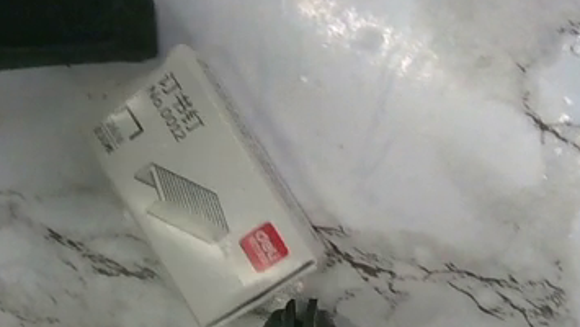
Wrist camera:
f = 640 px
1. Width of the small white staple box please. Answer in centimetres.
About 3.2 centimetres, judging by the image.
2. Actual length of the small white staple box, please. Answer in centimetres.
Estimated 5.3 centimetres.
3. Let me know the depth of the small white staple box. Answer in centimetres.
The small white staple box sits about 14.2 centimetres away.
